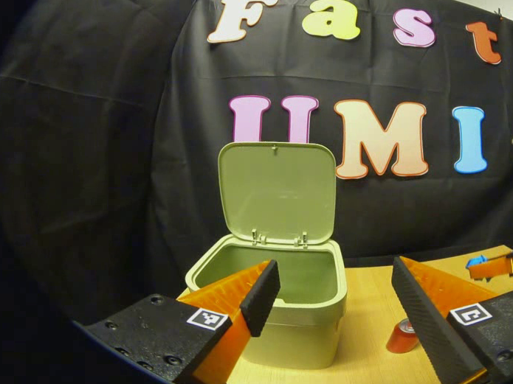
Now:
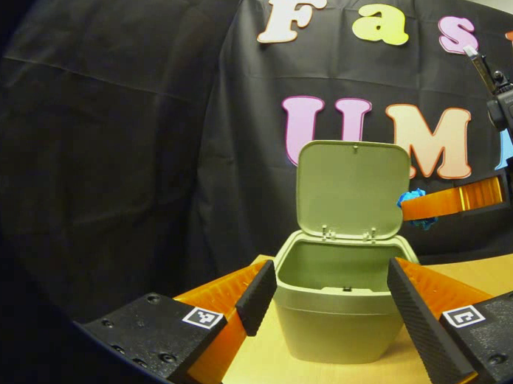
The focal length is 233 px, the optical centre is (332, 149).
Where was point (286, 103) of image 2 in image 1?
[233, 103]
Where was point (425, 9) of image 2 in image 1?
[380, 3]
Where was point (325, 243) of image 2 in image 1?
[257, 248]
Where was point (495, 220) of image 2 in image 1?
[457, 220]
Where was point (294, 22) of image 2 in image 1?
[244, 20]
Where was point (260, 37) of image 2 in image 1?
[210, 37]
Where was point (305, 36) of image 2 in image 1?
[254, 34]
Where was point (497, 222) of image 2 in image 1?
[459, 221]
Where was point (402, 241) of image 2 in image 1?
[334, 246]
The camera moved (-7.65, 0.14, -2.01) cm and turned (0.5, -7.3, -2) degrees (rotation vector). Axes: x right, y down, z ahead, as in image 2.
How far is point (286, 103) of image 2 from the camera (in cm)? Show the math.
Same point in image 1: (233, 103)
Lens distortion: too large to triangulate
Depth by eye ≈ 78.7 cm
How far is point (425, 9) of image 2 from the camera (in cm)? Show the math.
Same point in image 1: (380, 3)
Lens distortion: too large to triangulate
Depth by eye ≈ 78.4 cm
